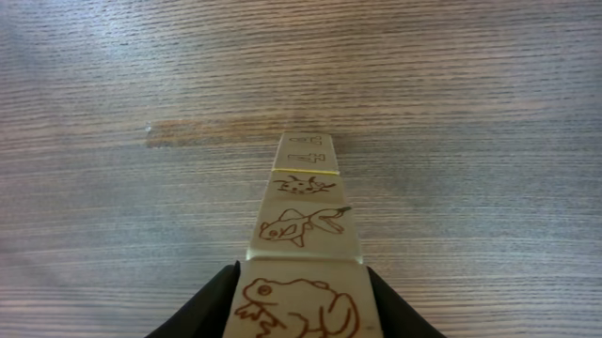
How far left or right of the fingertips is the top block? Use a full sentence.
The off-center distance of the top block from the gripper centerline is 0.4 centimeters to the right.

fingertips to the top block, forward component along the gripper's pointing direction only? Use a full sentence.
Depth-wise, along the approach, the top block lies in front of the fingers by 6.6 centimeters.

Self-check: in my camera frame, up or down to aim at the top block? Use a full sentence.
Seen from the hand camera, aiming at the top block calls for a shift up.

